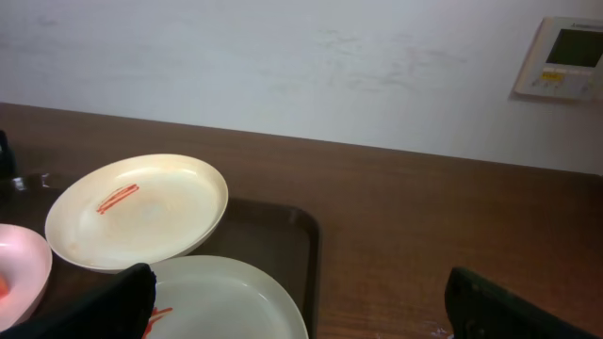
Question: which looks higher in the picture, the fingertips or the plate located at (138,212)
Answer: the plate located at (138,212)

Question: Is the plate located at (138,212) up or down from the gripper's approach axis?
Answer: down

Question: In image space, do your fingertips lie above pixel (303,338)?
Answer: yes

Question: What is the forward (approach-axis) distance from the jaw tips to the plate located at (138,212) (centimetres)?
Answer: 23.2 cm

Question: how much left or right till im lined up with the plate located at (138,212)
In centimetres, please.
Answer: 19.0 cm left

